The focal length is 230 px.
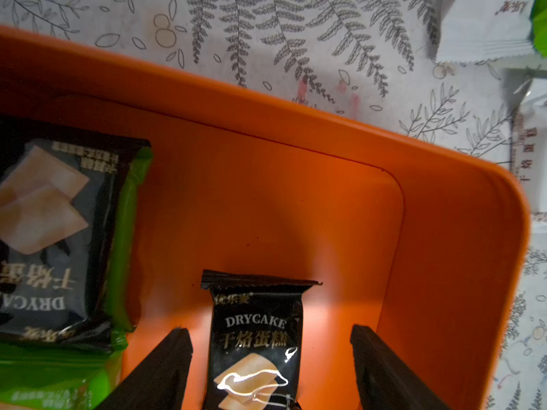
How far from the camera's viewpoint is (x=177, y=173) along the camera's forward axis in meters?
0.107

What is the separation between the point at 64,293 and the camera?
0.077 meters

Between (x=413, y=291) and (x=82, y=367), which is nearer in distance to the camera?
(x=82, y=367)

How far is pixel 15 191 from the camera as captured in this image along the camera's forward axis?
0.234ft

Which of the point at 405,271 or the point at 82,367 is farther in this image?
the point at 405,271

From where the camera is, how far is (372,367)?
7.7 cm

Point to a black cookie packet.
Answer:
(254, 354)

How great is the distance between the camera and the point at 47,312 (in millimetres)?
76

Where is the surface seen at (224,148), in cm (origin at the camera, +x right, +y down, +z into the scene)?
(-2.3, -2.5, 11.0)

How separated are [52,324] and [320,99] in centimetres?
13.8

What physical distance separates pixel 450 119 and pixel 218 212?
0.133m

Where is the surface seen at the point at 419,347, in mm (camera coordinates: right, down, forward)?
(63, 58, 102)

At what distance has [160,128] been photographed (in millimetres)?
104

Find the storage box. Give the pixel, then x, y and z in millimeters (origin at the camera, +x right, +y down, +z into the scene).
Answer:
[449, 248], at (71, 16, 95)

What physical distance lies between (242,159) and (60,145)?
66 millimetres

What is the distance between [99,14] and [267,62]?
7.4cm

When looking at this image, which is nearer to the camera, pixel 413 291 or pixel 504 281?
pixel 504 281

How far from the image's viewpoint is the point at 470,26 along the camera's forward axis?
116 mm

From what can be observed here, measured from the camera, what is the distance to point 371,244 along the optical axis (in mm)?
127
